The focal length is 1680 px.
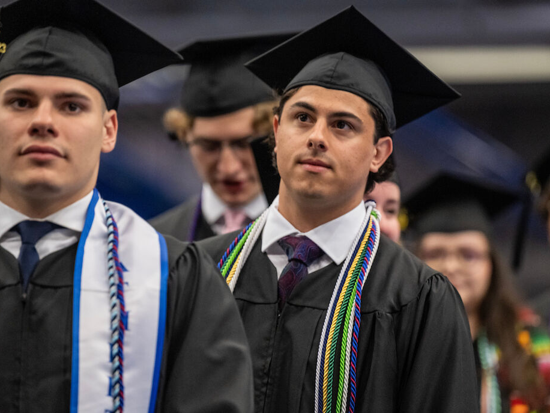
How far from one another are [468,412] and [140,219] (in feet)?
3.56

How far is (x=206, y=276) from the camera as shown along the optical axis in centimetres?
445

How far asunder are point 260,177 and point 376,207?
1.47 feet

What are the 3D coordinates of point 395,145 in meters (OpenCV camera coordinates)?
(1.41, -0.72, 19.76)

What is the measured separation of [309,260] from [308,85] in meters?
0.54

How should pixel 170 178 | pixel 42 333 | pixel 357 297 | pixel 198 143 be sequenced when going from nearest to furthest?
pixel 42 333, pixel 357 297, pixel 198 143, pixel 170 178

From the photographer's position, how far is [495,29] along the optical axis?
16.8m

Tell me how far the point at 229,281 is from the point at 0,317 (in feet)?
3.59

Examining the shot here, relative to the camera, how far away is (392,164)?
589cm

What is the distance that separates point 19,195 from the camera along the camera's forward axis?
4.38 m

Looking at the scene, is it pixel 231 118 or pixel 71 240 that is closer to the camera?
pixel 71 240

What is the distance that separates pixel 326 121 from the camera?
198 inches

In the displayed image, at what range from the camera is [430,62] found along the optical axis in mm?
18102

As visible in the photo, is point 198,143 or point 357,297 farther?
point 198,143

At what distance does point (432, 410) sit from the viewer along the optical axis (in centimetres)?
478

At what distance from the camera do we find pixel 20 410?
13.3 ft

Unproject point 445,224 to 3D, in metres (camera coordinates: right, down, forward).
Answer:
(0.91, 0.10, 9.03)

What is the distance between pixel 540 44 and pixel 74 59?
1305cm

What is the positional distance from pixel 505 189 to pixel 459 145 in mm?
10811

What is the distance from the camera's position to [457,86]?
1943cm

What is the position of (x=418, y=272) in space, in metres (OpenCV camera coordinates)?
(0.44, 0.20, 5.12)

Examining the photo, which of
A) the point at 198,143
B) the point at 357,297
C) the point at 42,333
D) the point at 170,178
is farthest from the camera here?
the point at 170,178
